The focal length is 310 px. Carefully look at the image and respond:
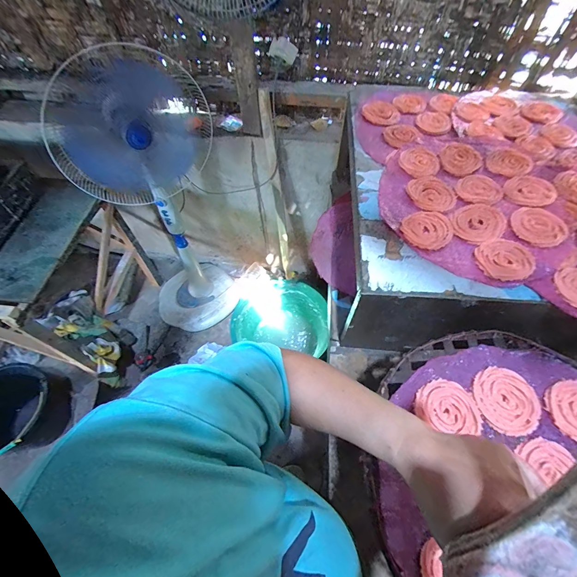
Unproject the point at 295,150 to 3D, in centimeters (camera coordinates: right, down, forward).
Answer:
(2.5, -48.3, 108.7)

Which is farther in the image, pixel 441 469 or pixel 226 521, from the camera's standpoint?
pixel 441 469

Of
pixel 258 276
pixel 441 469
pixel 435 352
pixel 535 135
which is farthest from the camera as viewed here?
pixel 258 276

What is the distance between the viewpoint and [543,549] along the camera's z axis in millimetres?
175

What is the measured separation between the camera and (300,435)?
1.275m

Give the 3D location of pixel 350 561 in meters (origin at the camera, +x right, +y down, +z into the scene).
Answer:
(0.058, 0.257, 0.292)

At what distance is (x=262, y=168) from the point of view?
1145 mm

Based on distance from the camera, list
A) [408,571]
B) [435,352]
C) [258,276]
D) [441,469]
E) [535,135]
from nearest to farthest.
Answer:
[441,469], [408,571], [435,352], [535,135], [258,276]

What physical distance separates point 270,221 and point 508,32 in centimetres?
95.2

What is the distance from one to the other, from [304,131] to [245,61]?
286mm

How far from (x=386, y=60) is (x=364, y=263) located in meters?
0.809

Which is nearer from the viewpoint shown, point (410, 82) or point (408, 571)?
point (408, 571)

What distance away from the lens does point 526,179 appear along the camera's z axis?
0.584 metres

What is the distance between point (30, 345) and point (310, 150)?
1.168 m

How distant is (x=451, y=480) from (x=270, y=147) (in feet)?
3.481

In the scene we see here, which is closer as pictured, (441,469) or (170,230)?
(441,469)

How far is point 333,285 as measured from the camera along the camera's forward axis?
2.543 feet

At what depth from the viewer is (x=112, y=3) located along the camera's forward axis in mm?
824

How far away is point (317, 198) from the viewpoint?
1.250 m

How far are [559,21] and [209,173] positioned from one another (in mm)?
1098

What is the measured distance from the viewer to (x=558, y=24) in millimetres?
811

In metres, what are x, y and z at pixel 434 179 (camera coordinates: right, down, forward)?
(0.282, -0.211, 0.601)

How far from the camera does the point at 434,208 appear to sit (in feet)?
1.863
